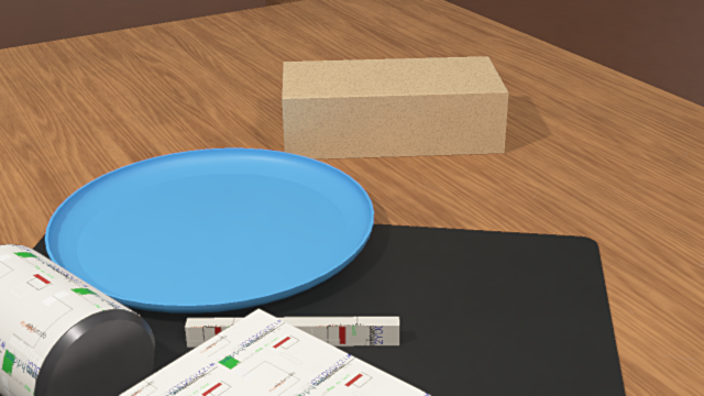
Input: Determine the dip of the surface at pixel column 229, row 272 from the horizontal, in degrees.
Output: 0
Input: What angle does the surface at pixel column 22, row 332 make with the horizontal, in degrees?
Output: 40
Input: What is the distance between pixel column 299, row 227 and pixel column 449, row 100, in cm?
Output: 18.6
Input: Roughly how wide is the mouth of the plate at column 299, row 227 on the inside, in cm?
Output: 23.3
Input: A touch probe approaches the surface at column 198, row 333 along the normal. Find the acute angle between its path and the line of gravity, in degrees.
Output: 90
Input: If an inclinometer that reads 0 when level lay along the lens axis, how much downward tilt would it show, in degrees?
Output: 28
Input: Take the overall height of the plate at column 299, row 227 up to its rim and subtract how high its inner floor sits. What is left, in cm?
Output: 1.4
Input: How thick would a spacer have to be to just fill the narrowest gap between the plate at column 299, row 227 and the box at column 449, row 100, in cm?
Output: 2.0
